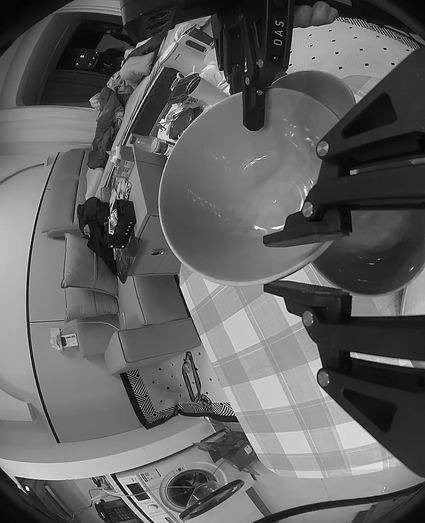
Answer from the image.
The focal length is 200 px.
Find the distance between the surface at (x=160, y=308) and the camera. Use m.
I'd estimate 1.116m.

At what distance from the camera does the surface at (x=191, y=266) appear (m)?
The surface at (x=191, y=266) sits about 0.151m away.

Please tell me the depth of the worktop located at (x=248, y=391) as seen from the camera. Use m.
It's about 0.375m away.

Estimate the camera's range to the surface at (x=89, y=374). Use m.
I'd estimate 1.176m.

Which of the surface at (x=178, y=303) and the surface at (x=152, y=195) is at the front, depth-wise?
The closer one is the surface at (x=152, y=195).

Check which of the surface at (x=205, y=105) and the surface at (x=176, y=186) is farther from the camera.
Looks like the surface at (x=205, y=105).

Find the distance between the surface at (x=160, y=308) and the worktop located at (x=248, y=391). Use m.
0.842m or so.

